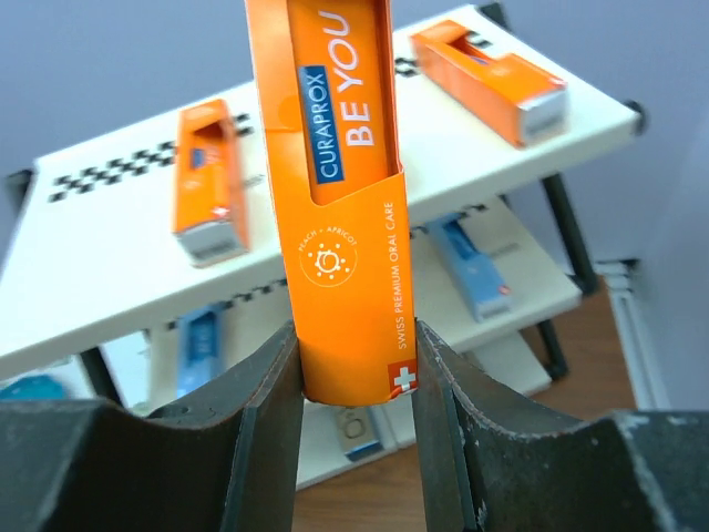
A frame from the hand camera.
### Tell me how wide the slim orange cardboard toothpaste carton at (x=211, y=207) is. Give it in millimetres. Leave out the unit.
46

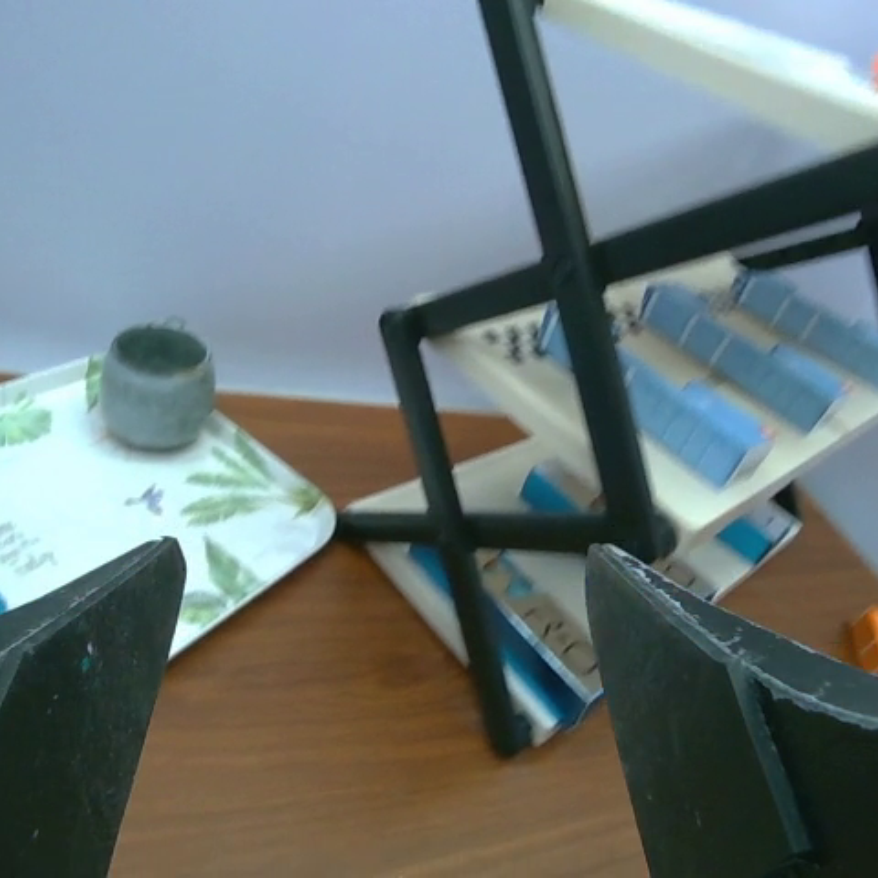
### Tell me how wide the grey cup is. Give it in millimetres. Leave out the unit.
89

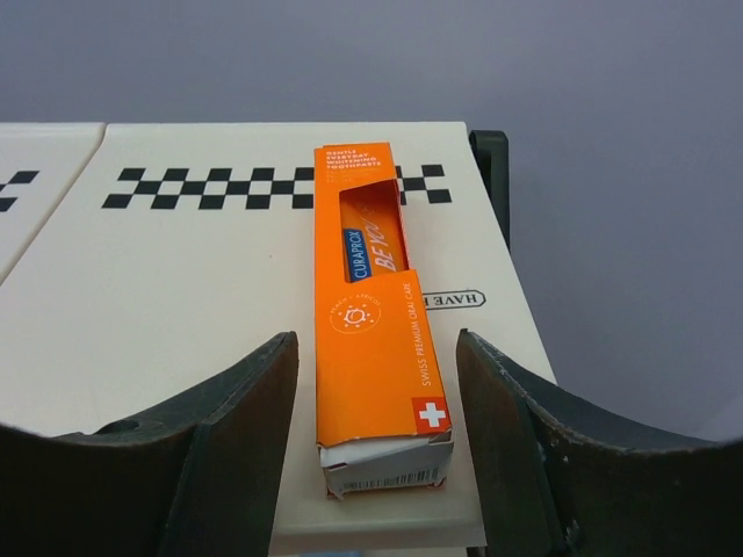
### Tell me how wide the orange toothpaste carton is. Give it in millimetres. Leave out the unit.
34

